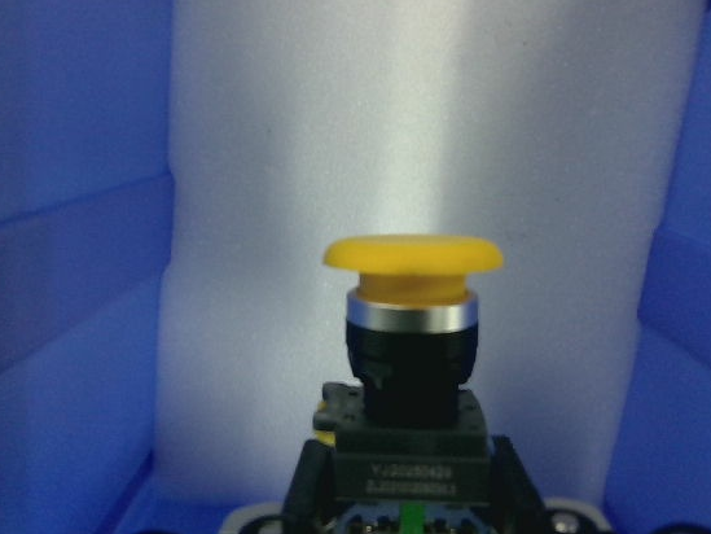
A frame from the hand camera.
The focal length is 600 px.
Depth-wise, which is further back, the spot at pixel <44, 152> or the spot at pixel <157, 430>? Reply in plain English.
=> The spot at pixel <157, 430>, I'd say.
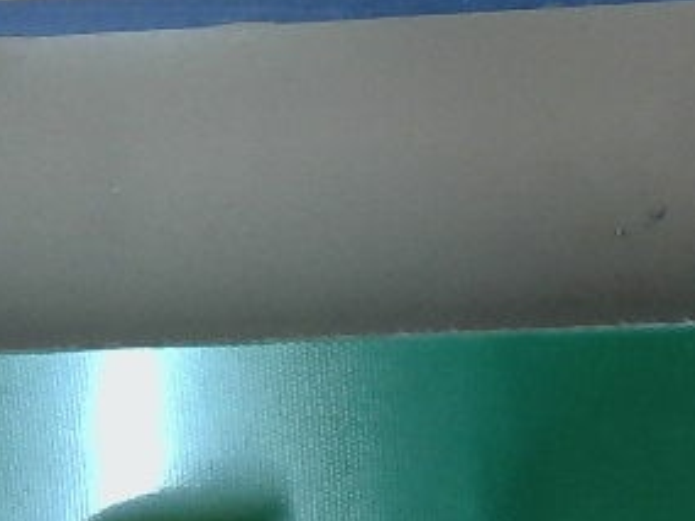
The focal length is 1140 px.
Depth-wise, which is further back, the spot at pixel <223, 360> or the spot at pixel <285, 13>? Reply in plain English.
=> The spot at pixel <285, 13>, I'd say.
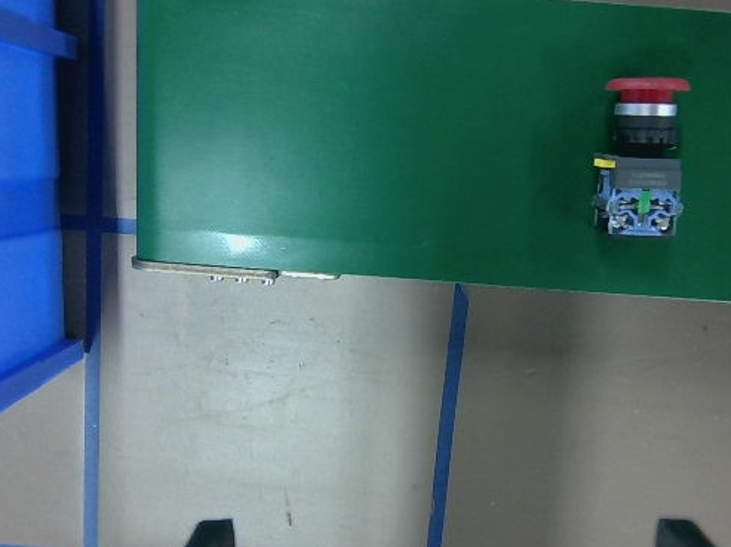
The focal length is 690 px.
Depth-wise, which is further back, the spot at pixel <362, 80> or the spot at pixel <482, 500>? Reply in plain English.
=> The spot at pixel <482, 500>, I'd say.
